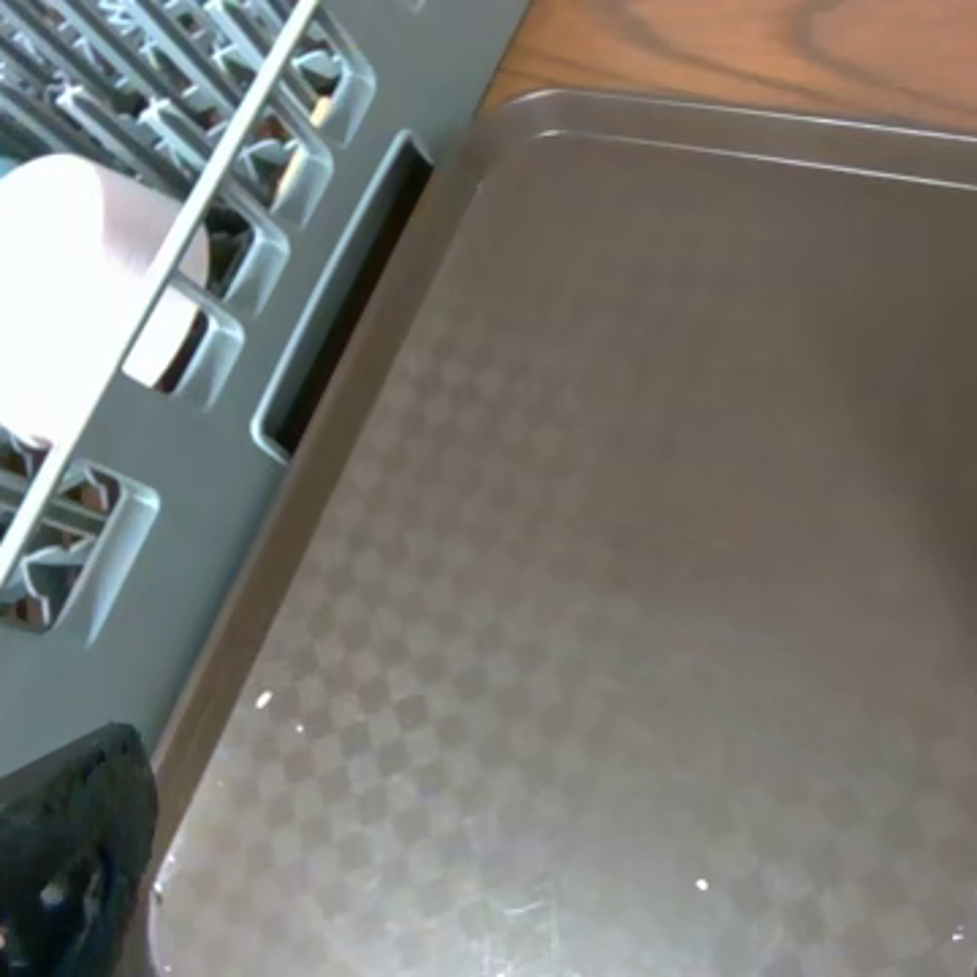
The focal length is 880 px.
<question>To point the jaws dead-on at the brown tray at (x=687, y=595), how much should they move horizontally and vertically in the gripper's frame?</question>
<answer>right by 3.8 cm and down by 9.1 cm</answer>
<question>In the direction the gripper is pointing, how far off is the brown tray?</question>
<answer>approximately 19.2 cm</answer>
